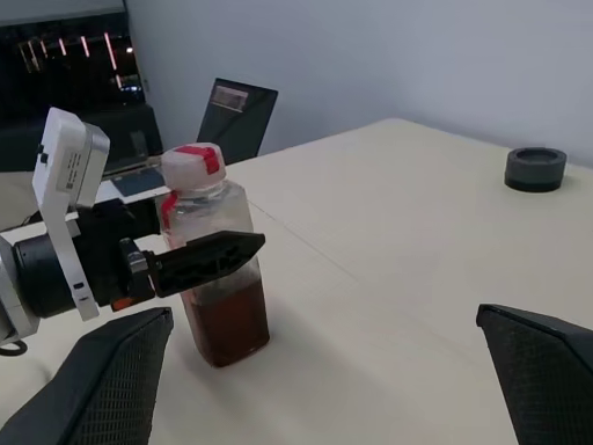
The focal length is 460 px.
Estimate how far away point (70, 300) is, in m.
0.27
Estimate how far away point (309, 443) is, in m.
0.29
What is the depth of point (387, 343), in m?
0.36
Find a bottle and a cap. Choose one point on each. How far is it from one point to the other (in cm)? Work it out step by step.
Bottle: at (225, 309), depth ≈ 33.3 cm
Cap: at (191, 167), depth ≈ 28.9 cm
Offset across the image ≈ 9.5 cm
Depth offset = 33.3 − 28.9 = 4.4 cm
Total distance = √(offset across the image² + depth offset²) = √(9.5² + 4.4²) = 10.5 cm
